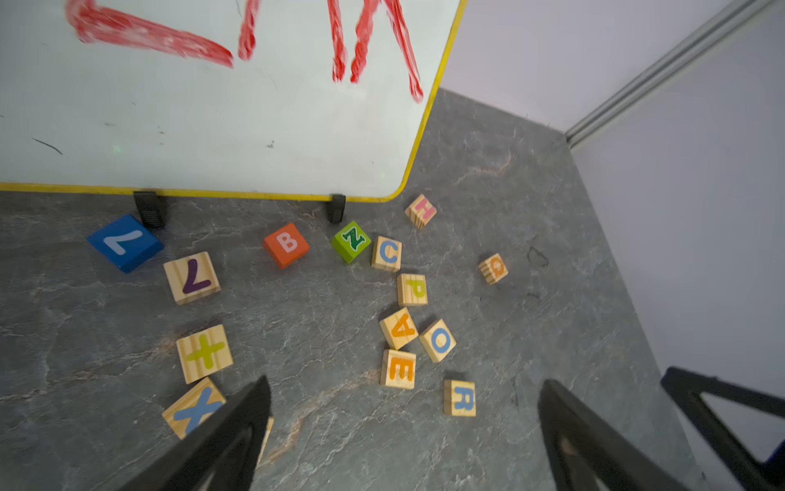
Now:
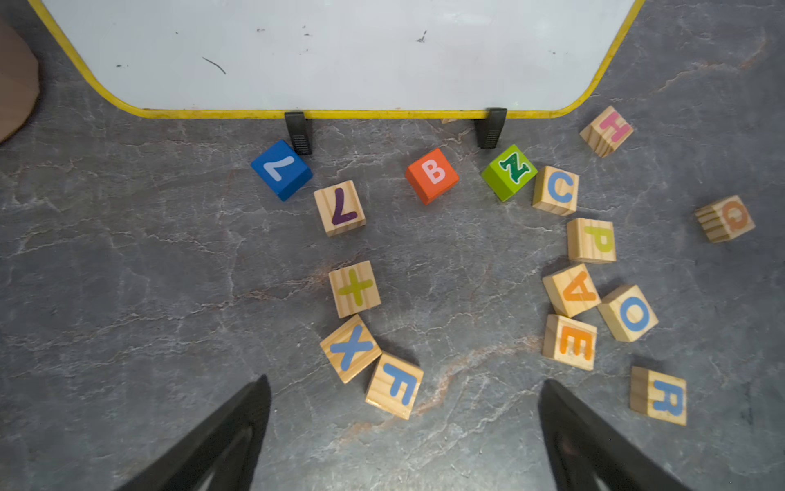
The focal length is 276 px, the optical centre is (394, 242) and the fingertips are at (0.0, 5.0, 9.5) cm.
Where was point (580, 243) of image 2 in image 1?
[403, 292]
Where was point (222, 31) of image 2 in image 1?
[63, 121]
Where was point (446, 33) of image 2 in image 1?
[291, 143]
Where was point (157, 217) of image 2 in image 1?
out of view
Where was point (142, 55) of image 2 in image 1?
out of view
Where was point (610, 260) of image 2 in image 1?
[424, 303]
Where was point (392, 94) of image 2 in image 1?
[248, 181]
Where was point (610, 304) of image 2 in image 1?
[425, 335]
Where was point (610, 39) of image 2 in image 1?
[407, 157]
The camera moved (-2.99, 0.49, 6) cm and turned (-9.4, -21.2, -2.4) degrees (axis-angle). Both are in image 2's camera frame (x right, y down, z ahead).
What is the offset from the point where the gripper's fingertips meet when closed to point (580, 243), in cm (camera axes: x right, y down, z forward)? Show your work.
Match in image 1: (403, 292)
Lens distortion: small
Corrected for the turn = (403, 292) rotated by (9.4, 21.2, 2.4) degrees = (509, 251)
Parallax in x = 509 - 580 = -71 px
Pixels from centre = 509 - 394 = 115 px
Depth = (focal length * move right - pixels from centre * move ahead) / parallax = (276 * (-2.99) - 115 * 6) / (-71) = (-825.24 - 690) / (-71) = -1515.24 / (-71) = 21.3 cm
Right of the camera = (x - centre x) * depth / focal length = (580 - 394) * 21.3 / 276 = 14.4 cm
Down from the camera = (y - centre y) * depth / focal length = (243 - 242) * 21.3 / 276 = 0.1 cm
Offset = (right, down, depth) - fingertips = (14.4, 0.1, 21.3) - (0.0, 5.0, 9.5) = (14.4, -4.9, 11.8) cm
Between the fingers? no
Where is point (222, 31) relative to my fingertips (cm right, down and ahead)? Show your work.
Match in image 1: (63, 121)
Lens distortion: small
Corrected for the turn = (63, 121) rotated by (9.4, 21.2, 2.4) degrees = (232, 97)
Parallax in y = 97 - 31 = 66 px
Pixels from centre = 97 - 242 = -145 px
Depth = (focal length * move down - pixels from centre * move ahead) / parallax = (276 * 0.49 - (-145) * 6) / 66 = (135.24 - (-870)) / 66 = 1005.24 / 66 = 15.2 cm
Right of the camera: about -9.5 cm
Down from the camera: about -10.9 cm
Offset = (right, down, depth) - fingertips = (-9.5, -10.9, 15.2) - (0.0, 5.0, 9.5) = (-9.5, -15.9, 5.7) cm
Between the fingers? no
